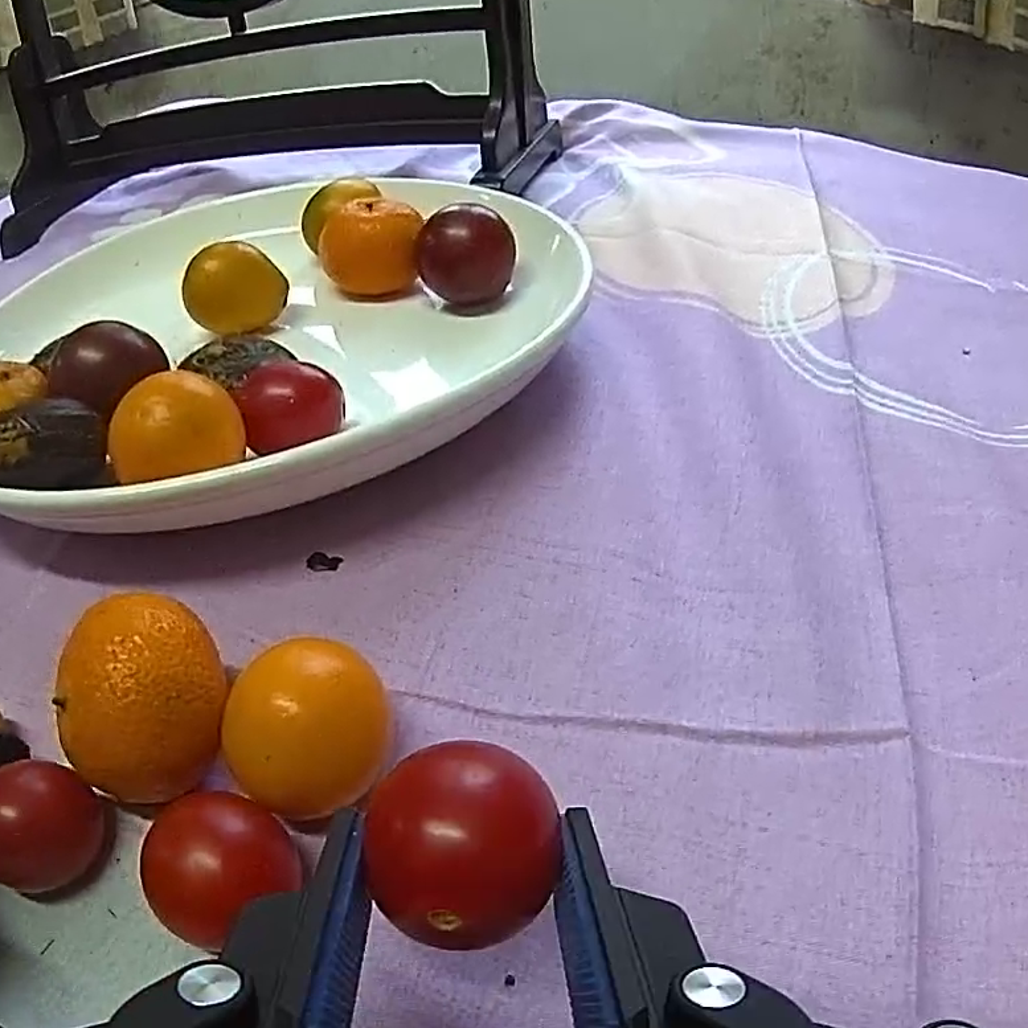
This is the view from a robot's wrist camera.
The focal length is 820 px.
Reading the photo as a north-up map, which of the dark brown fruit @ (44, 445) or the orange @ (139, 672) would you reach first when walking in from its southern edge?
A: the dark brown fruit
B: the orange
B: the orange
If the orange @ (139, 672) and the red tomato @ (462, 827) were accidentally swapped, on which side of the orange @ (139, 672) would the red tomato @ (462, 827) then be, right or left?
A: right
B: left
B: left
A pointer held at the red tomato @ (462, 827) should indicate the orange @ (139, 672). Which way in the image does it aim horizontally, right or left?
A: right
B: left
B: left
